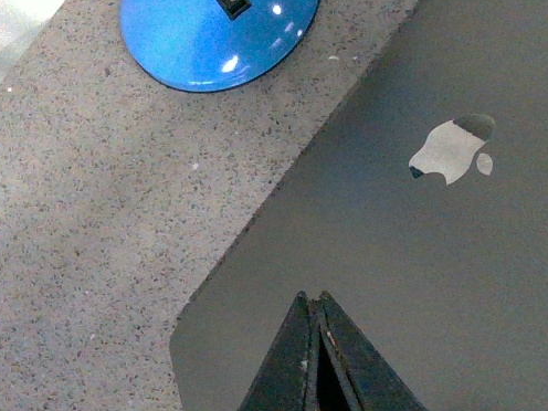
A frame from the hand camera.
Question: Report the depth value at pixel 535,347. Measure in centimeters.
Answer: Its depth is about 20.1 centimeters.

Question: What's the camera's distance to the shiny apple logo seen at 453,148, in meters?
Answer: It's 0.235 meters away.

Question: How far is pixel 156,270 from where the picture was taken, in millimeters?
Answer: 266 millimeters, roughly.

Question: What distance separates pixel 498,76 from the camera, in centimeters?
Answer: 23.9 centimeters from the camera.

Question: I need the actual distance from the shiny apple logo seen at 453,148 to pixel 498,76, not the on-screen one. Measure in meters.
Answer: Estimated: 0.047 meters.

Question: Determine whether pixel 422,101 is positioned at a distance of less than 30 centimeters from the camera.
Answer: yep

